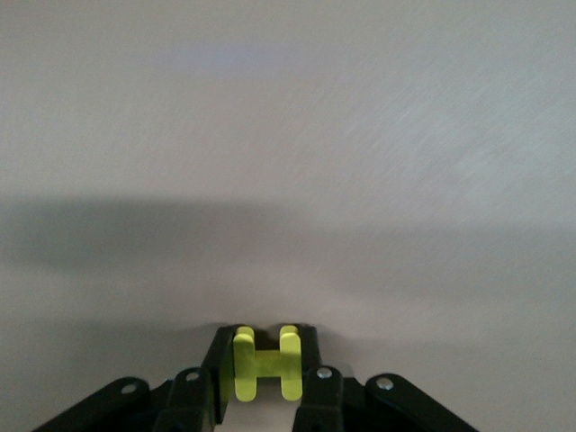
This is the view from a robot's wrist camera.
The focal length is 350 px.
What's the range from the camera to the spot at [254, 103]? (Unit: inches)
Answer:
6.0 in.
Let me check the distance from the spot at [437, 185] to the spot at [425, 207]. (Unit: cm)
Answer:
1.1 cm.
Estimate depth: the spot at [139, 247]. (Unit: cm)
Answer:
15.8 cm.
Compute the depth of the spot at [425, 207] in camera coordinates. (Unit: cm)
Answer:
15.4 cm.
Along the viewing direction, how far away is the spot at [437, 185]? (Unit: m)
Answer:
0.153 m.
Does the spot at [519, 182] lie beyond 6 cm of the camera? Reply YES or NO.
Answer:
YES.
